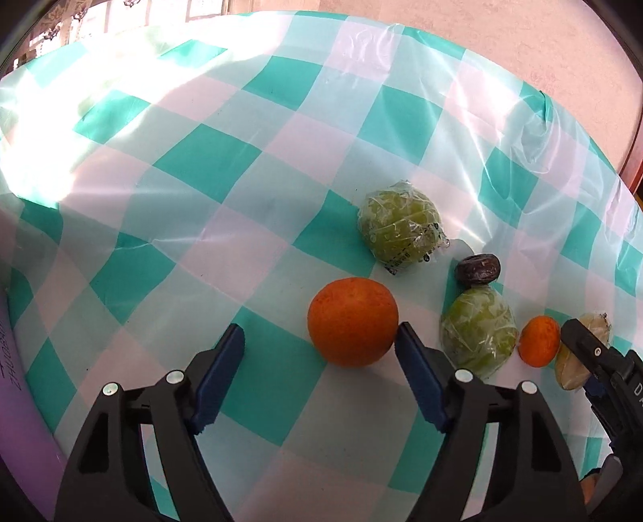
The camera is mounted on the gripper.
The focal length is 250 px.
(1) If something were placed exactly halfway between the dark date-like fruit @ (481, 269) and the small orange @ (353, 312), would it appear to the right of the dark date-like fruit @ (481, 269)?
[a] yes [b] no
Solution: [b] no
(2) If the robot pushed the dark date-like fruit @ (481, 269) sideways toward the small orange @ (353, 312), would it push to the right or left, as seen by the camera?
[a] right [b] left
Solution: [b] left
